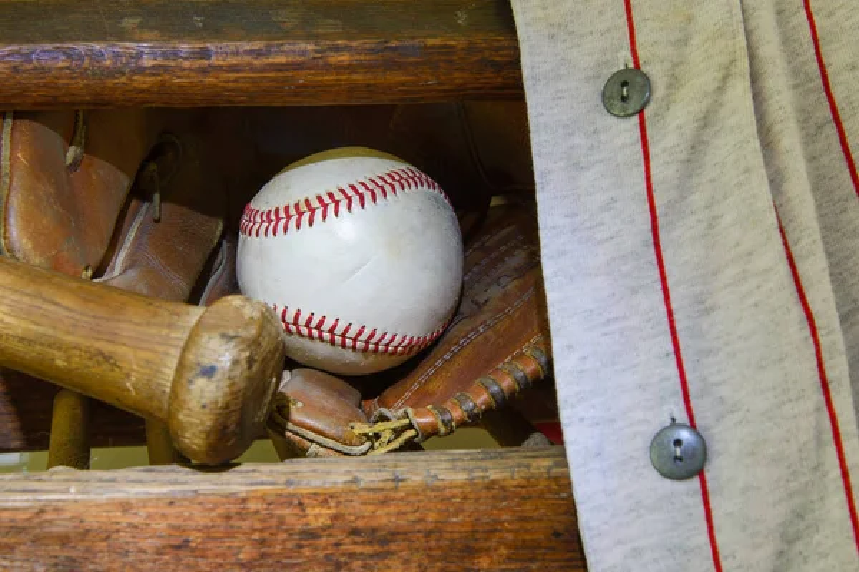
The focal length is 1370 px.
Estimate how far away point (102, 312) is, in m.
0.40
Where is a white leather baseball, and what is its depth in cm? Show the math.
Pixel: (354, 259)
Opposite edges: (277, 176), (428, 342)
Span in pixels = sqrt((428 - 277)^2 + (342 - 176)^2) = 224 px
Real span: about 7.8 cm
Distance = focal length * real span / span in pixels = 1370 * 7.8 / 224 = 47.7 cm
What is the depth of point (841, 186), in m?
0.42
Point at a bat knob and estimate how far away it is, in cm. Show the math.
Pixel: (225, 381)
Opposite edges: (199, 462), (252, 301)
Span in pixels = sqrt((252 - 199)^2 + (462 - 301)^2) = 169 px
Real span: about 4.8 cm
Distance = focal length * real span / span in pixels = 1370 * 4.8 / 169 = 38.9 cm
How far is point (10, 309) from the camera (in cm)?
40.1
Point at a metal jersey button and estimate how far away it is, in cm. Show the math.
Pixel: (677, 452)
Opposite edges: (650, 448), (706, 456)
Span in pixels = sqrt((706 - 650)^2 + (456 - 448)^2) = 57 px
Real span: about 1.6 cm
Distance = focal length * real span / span in pixels = 1370 * 1.6 / 57 = 38.5 cm
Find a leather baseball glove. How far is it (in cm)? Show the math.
Pixel: (444, 371)
Opposite edges: (284, 456), (541, 279)
Span in pixels = sqrt((541 - 284)^2 + (456 - 279)^2) = 312 px
Real span: about 11.5 cm
Distance = focal length * real span / span in pixels = 1370 * 11.5 / 312 = 50.5 cm
